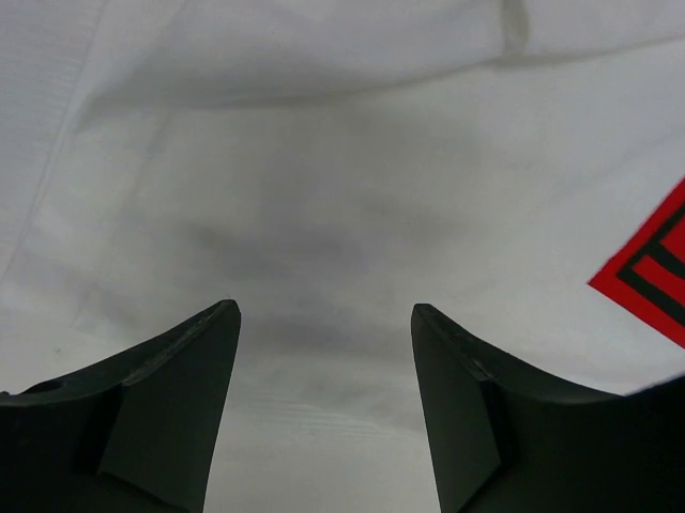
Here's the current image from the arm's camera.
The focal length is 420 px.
Q1. If I'm looking through this camera, how far away is the spot at (361,91)?
A1. The depth is 5.4 inches.

Q2. Find the distance between the spot at (262,345) and the camera.
A2. Estimated at 6.9 inches.

Q3. distance from the spot at (361,91) to the spot at (667,359)?
A3. It comes to 8.6 inches.

Q4. What's the camera depth reading for the spot at (347,86)?
A4. The spot at (347,86) sits about 5.3 inches away.

Q5. The spot at (262,345) is how far from the spot at (639,196)?
A5. Roughly 6.7 inches in a straight line.

Q6. Estimate depth: the spot at (667,359).
A6. 8.7 inches from the camera.

Q7. closer to camera: the spot at (325,490) or the spot at (64,156)?
A7. The spot at (64,156).

Q8. How far off is the spot at (639,196) from whoever took this picture?
A8. Looks like 6.8 inches.

